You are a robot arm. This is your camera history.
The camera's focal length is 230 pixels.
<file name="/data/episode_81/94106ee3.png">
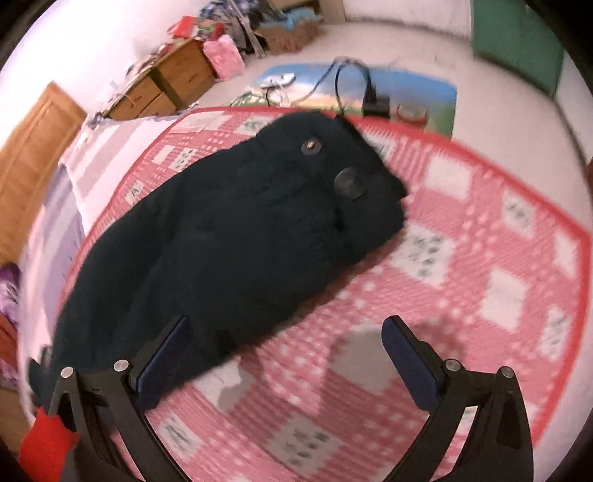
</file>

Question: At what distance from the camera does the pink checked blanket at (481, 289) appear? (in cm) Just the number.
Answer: 11.6

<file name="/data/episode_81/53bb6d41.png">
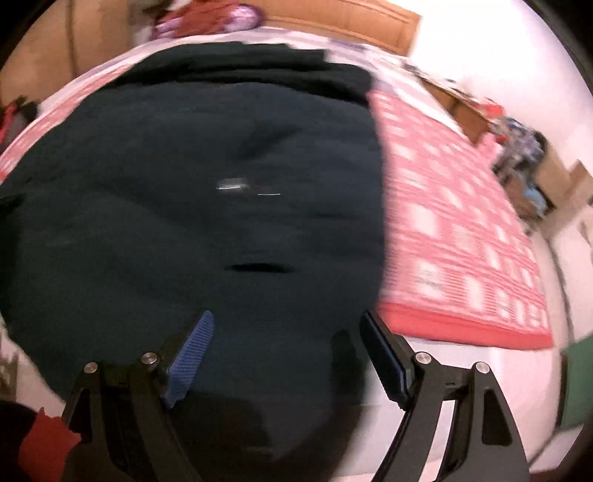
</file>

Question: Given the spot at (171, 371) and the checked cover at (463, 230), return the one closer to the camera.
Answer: spot at (171, 371)

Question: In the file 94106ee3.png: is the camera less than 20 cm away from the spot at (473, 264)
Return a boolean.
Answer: True

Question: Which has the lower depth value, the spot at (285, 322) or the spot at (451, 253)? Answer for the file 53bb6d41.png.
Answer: spot at (285, 322)

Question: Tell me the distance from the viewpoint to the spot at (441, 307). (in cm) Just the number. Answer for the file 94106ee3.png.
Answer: 12.3

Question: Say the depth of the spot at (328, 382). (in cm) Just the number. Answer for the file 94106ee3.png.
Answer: 12.6

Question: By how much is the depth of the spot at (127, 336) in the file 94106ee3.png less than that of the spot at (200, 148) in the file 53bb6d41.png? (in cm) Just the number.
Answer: 4.8

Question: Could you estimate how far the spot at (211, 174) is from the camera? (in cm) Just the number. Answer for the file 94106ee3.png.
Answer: 16.0

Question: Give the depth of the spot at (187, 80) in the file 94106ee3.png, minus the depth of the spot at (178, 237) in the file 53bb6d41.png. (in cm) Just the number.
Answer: 110.2

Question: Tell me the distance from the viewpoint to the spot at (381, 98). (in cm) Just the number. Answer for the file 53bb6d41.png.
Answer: 49.0

